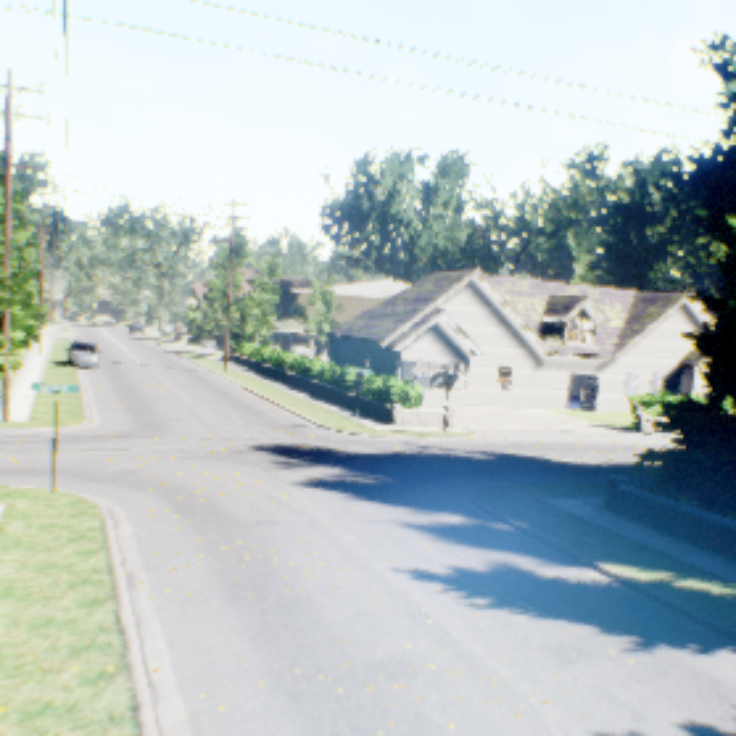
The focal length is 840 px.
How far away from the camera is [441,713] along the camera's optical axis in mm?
9628

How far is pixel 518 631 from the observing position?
40.9 ft

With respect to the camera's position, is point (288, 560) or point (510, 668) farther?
point (288, 560)

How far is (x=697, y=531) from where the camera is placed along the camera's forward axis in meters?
18.3

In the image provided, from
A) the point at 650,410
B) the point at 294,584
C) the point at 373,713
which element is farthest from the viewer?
the point at 650,410

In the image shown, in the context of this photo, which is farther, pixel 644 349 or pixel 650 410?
pixel 644 349

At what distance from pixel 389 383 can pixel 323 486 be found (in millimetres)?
16327

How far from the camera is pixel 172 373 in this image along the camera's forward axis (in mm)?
57405

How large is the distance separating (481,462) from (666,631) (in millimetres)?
15546

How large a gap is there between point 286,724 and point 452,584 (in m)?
5.96

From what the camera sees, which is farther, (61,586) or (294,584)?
(294,584)

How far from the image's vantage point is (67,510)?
706 inches

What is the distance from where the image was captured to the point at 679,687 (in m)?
10.7

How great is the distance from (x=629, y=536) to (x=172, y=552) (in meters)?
10.0

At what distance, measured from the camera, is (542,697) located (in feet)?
33.4

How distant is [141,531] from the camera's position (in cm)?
1703

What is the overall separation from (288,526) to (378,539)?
2045mm

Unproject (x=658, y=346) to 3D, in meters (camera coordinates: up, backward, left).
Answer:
(1.09, -52.69, -18.56)

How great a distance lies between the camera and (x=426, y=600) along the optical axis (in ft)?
45.0

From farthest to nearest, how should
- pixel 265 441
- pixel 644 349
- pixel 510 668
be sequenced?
pixel 644 349
pixel 265 441
pixel 510 668

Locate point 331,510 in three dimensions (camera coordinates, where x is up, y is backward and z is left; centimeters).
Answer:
(-346, -1982, 80)

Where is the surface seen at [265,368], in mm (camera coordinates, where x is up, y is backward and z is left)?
(-339, -60629, 7049)

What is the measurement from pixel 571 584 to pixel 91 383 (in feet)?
120
